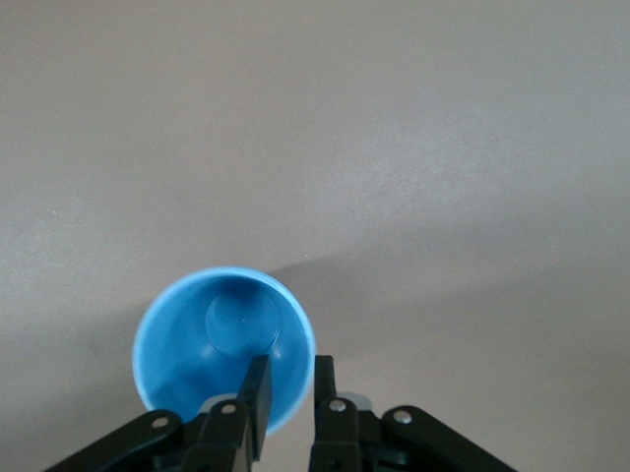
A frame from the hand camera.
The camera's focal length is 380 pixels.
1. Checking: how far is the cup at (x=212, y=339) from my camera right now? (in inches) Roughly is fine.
roughly 10 inches
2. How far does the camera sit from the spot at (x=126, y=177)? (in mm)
roughly 287 millimetres
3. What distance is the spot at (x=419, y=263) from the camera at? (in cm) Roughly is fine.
roughly 32 centimetres
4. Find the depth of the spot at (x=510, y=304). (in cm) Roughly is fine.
roughly 33 centimetres
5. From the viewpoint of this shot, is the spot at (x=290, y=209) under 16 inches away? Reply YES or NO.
YES
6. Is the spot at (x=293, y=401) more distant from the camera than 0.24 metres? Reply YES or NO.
NO
